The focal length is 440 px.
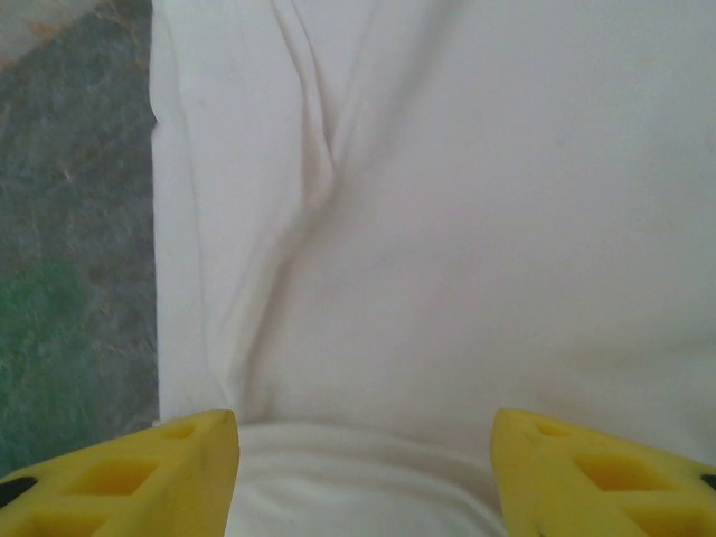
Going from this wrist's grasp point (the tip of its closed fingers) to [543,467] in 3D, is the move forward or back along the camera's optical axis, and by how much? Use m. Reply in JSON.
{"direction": "back", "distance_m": 0.025}

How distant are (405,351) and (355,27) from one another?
12.2 centimetres

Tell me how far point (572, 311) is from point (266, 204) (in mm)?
120

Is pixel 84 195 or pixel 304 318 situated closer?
pixel 304 318

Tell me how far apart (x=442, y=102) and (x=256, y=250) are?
9.2cm

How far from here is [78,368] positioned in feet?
0.79

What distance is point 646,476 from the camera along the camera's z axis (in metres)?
0.07

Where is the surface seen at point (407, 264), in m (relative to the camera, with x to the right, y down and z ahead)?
(0.015, 0.000, 0.146)

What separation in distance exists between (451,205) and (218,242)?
0.348 feet

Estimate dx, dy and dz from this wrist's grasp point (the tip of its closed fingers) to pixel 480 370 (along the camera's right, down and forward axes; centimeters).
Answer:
(3.5, -0.3, 3.8)

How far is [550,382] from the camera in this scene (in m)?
0.12

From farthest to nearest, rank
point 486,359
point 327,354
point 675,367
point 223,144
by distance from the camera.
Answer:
point 223,144 → point 327,354 → point 486,359 → point 675,367

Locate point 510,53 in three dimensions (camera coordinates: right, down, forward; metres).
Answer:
(0.046, -0.066, 0.134)

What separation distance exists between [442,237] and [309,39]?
0.10 metres

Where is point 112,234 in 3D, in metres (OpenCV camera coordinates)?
(-0.135, -0.016, 0.235)

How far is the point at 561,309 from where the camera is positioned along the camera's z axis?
0.400ft

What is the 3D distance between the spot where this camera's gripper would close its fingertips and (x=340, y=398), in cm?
6.4

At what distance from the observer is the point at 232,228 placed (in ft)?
0.62

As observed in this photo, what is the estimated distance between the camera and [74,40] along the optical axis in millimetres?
273

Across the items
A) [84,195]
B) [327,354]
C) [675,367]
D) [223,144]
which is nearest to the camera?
[675,367]

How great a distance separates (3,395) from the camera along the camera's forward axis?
0.28 metres

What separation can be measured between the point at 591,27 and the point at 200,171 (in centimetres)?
16.3

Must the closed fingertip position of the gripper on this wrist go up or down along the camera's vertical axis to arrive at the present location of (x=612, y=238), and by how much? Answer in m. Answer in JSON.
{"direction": "up", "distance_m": 0.042}

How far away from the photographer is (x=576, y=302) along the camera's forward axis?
12.0 centimetres

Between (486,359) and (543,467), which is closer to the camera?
(543,467)

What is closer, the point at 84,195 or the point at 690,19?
the point at 690,19

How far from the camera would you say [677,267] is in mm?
109
